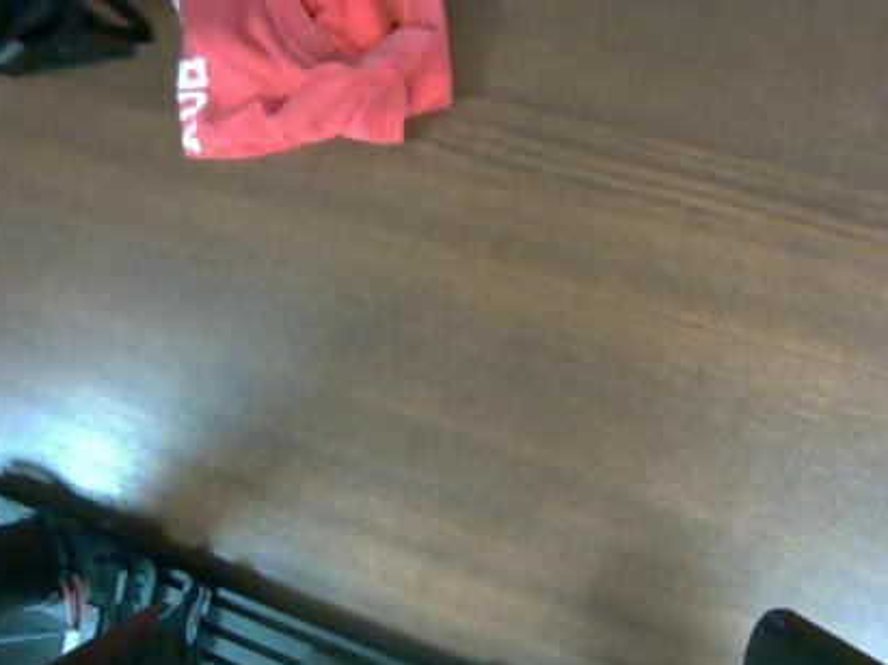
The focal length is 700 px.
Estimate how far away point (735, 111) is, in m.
0.42
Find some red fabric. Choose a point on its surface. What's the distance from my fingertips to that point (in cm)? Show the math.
Where the fingertips would meet: at (465, 644), depth ≈ 9.5 cm
Red fabric: at (307, 72), depth ≈ 46.2 cm
Ahead = object depth - fingertip depth = 46.2 - 9.5 = 36.7 cm
Right of the fingertips ≈ -10.5 cm
Down from the fingertips ≈ -24.4 cm
Distance = √(ahead² + right² + down²) = √(36.7² + (-10.5)² + (-24.4)²) = 45.3 cm
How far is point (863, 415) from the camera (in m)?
0.40
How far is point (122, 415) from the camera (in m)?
0.54
